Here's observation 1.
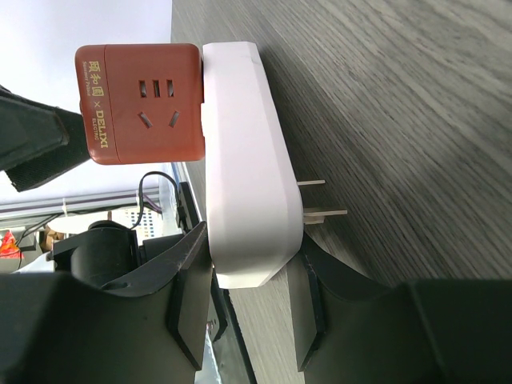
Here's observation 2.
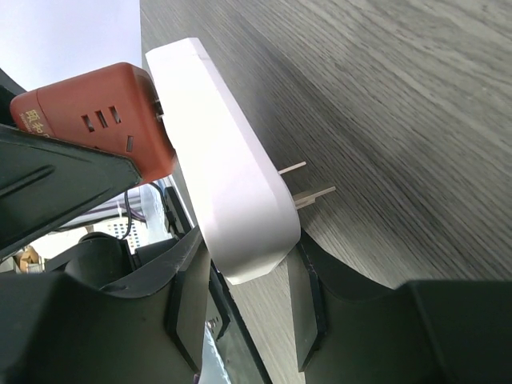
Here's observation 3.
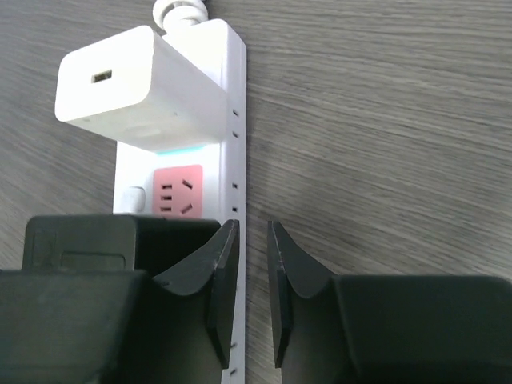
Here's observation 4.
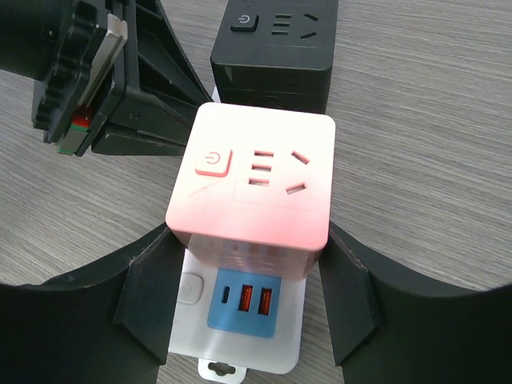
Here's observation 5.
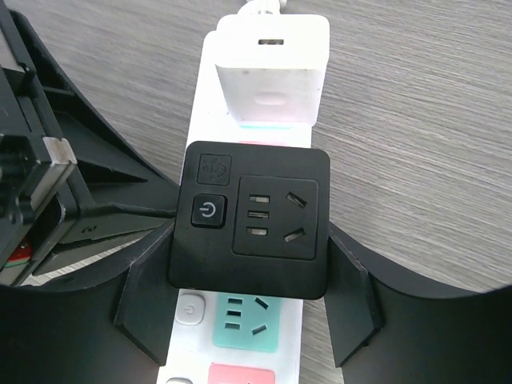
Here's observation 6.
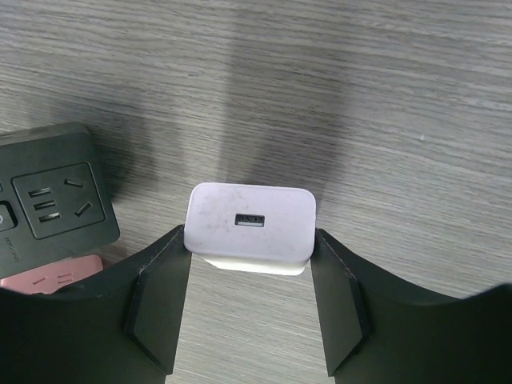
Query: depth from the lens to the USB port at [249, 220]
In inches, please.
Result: Roughly 5 in from the viewpoint.
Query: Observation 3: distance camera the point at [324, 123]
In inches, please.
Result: It's roughly 7 in from the lens.
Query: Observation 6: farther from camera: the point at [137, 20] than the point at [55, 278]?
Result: No.
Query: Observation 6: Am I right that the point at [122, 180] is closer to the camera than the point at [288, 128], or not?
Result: No.
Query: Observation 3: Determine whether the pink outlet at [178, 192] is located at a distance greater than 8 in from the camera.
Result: No.
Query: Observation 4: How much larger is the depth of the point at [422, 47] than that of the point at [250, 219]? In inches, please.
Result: About 6 in.
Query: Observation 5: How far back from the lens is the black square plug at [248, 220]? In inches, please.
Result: I'd say 5 in.
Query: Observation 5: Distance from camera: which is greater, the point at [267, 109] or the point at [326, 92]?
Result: Probably the point at [326, 92].
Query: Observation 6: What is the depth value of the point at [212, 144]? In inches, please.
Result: 7 in or so.
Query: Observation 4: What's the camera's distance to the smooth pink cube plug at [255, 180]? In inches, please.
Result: Looks like 5 in.
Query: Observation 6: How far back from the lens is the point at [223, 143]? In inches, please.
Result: Somewhere near 7 in.
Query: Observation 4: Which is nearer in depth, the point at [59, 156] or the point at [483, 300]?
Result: Should be the point at [483, 300].
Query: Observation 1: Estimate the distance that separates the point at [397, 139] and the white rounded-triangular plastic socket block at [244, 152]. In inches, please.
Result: ~2 in
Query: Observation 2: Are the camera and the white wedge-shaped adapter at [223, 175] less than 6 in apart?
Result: Yes.
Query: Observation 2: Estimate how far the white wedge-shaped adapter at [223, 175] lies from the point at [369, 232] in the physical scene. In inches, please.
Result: Roughly 3 in in a straight line.
